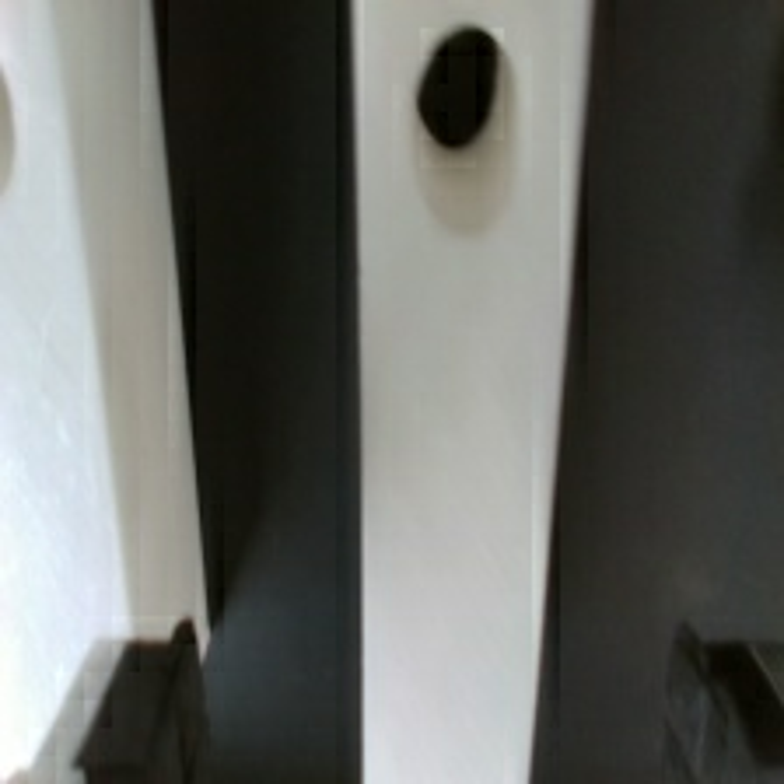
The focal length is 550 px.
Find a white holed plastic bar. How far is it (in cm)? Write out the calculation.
Pixel: (467, 253)
Edges: (362, 392), (561, 392)
Size in pixels = 561 − 362 = 199 px
Actual size ≈ 3.1 cm
Distance from the camera = focal length × actual size ÷ size in pixels = 550 × 3.1 ÷ 199 = 8.6 cm
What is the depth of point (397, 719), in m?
0.101
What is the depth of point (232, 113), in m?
0.103
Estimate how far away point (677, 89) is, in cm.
9.9
